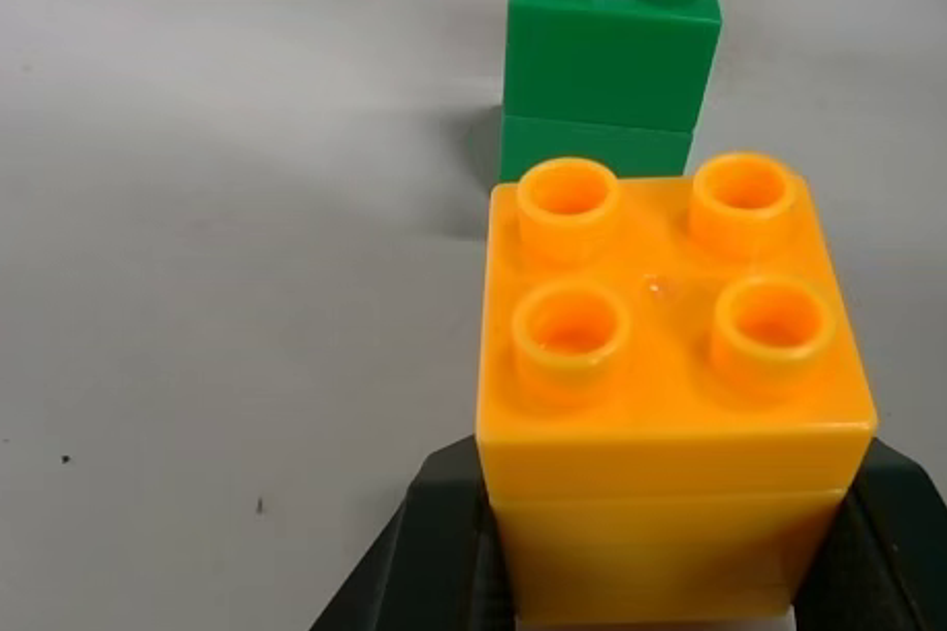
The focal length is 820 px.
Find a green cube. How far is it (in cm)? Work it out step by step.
Pixel: (609, 36)
Edge pixels: (508, 21), (715, 43)
Span in pixels = √((715 − 508)² + (43 − 21)²) = 208 px
Real span ≈ 2.9 cm
Depth = focal length × real span ÷ span in pixels = 820 × 2.9 ÷ 208 = 11.4 cm
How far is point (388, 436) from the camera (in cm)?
10.7
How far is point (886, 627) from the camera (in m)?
0.067
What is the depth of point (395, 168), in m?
0.140
